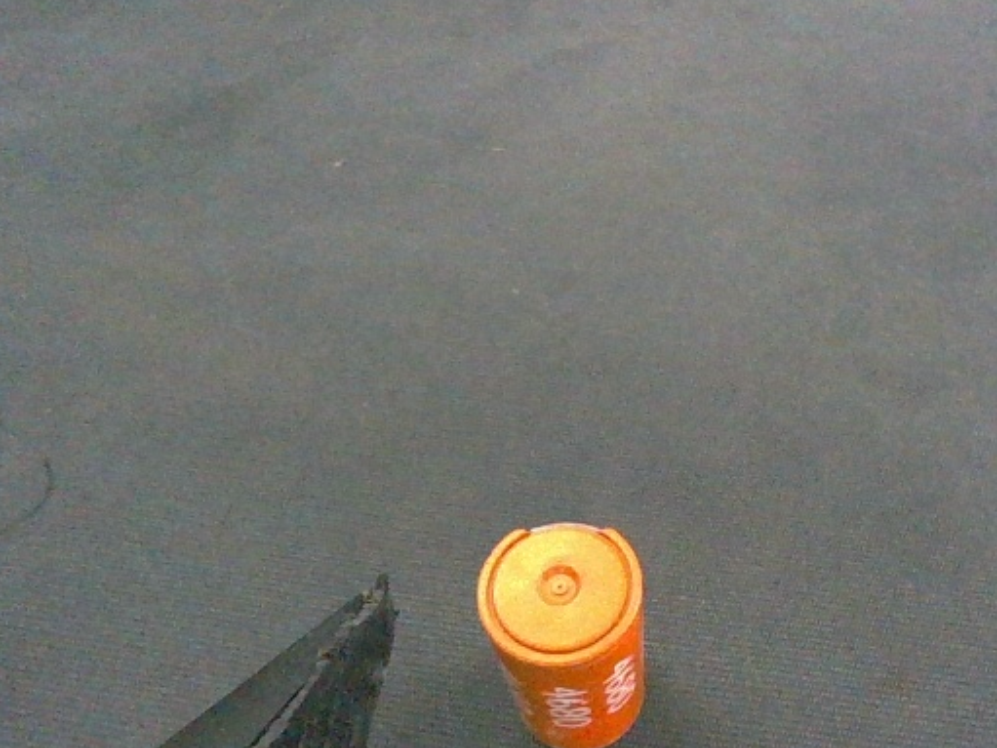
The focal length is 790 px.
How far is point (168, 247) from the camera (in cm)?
46.5
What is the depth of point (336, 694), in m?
0.09
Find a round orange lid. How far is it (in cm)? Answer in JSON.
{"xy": [557, 588], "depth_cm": 21.9}
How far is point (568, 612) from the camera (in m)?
0.21
